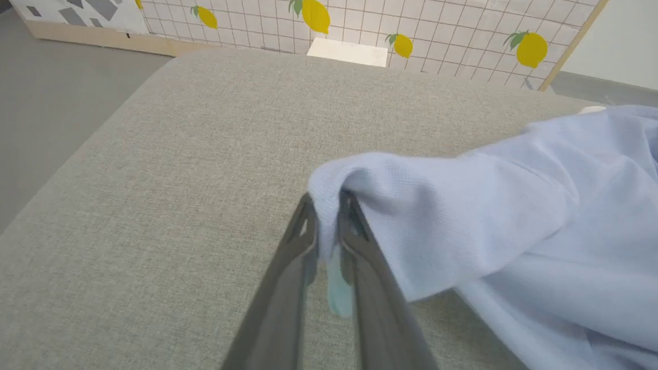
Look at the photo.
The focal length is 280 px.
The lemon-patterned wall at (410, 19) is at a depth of 72.9cm.
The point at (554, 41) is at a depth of 70.4cm.
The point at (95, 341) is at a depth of 15.4cm.
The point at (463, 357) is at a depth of 15.6cm.
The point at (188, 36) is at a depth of 87.5cm.
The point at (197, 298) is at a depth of 16.9cm.
